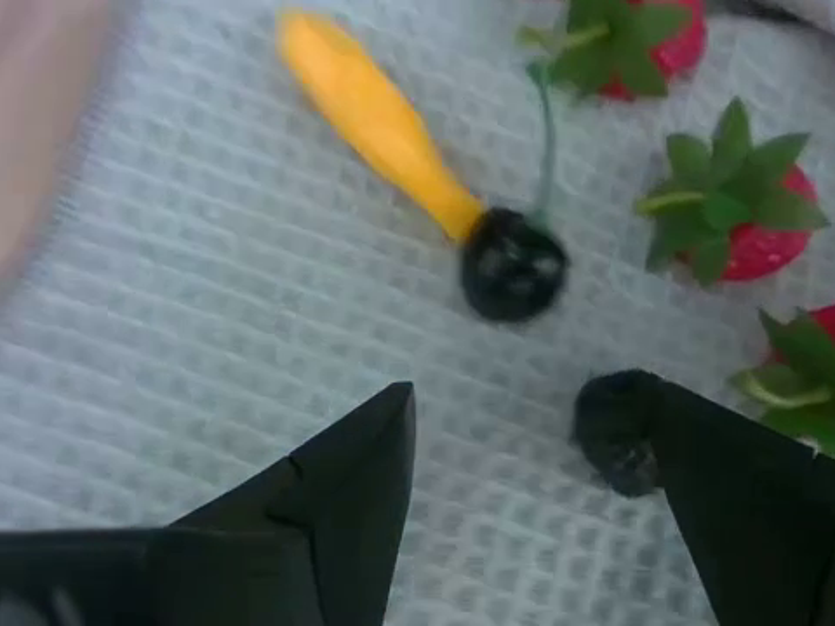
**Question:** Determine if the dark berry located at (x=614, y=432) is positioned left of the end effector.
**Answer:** No

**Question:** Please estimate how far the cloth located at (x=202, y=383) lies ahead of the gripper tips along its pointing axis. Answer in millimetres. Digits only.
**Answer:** 12

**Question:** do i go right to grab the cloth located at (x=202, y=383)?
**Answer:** No

